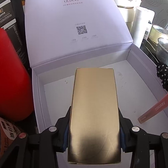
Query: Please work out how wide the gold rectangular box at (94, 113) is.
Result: 4.4 cm.
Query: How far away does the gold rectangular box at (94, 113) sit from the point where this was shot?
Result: 9.1 cm.
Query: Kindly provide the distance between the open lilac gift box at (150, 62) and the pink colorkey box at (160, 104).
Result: 10.9 cm.
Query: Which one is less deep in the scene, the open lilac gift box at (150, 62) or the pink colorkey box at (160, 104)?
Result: The pink colorkey box.
